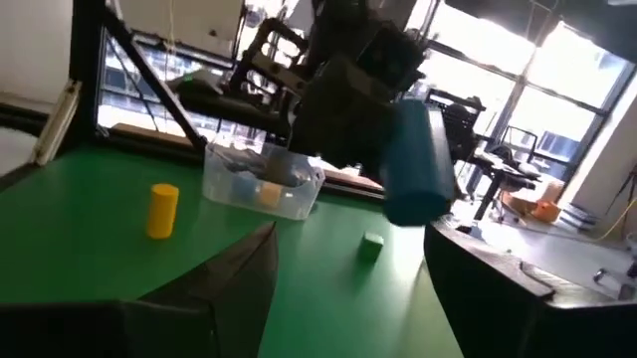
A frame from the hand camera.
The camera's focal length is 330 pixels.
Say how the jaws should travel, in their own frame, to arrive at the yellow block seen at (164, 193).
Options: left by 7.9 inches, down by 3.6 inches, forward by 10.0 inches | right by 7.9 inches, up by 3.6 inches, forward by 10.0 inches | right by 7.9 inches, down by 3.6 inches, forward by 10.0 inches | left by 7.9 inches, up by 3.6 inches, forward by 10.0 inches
left by 7.9 inches, down by 3.6 inches, forward by 10.0 inches
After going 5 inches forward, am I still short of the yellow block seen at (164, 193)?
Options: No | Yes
Yes
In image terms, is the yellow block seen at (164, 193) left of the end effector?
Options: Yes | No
Yes
